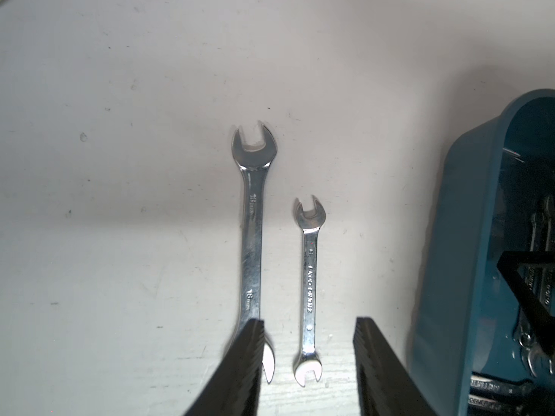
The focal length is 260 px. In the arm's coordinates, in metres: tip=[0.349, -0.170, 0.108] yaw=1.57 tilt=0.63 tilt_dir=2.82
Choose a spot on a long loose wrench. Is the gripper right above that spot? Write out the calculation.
Long loose wrench: pixel (251, 236)
Where the gripper would land: (283, 274)
Error right in the image ≈ -0.023 m
Error up in the image ≈ 0.027 m
Image right, in the arm's axes = (cos(yaw), sin(yaw)) = (cos(1.57), sin(1.57)) = (0.001, 1.000)
Image up, in the arm's axes = (-sin(yaw), cos(yaw)) = (-1.000, 0.001)
Move = error right * image right + error up * image up = -0.023 * (0.001, 1.000) + 0.027 * (-1.000, 0.001) = (-0.027, -0.023) m
New position = tip + move = (0.349, -0.170) + (-0.027, -0.023) = (0.322, -0.193) m
Length of the move = sqrt((-0.027)^2 + (-0.023)^2) = 0.035 m
Lined up (within 0.02 m)? 0.035 >= 0.02, so no
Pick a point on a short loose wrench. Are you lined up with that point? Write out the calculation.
Short loose wrench: pixel (310, 275)
Where the gripper would land: (283, 274)
Error right in the image ≈ 0.020 m
Error up in the image ≈ -0.001 m
Image right, in the arm's axes = (cos(yaw), sin(yaw)) = (cos(1.57), sin(1.57)) = (0.001, 1.000)
Image up, in the arm's axes = (-sin(yaw), cos(yaw)) = (-1.000, 0.001)
Move = error right * image right + error up * image up = 0.020 * (0.001, 1.000) + (-0.001) * (-1.000, 0.001) = (0.001, 0.020) m
New position = tip + move = (0.349, -0.170) + (0.001, 0.020) = (0.350, -0.150) m
Length of the move = sqrt(0.001^2 + 0.020^2) = 0.02002 m
Lined up (within 0.02 m)? 0.02002 >= 0.02, so no
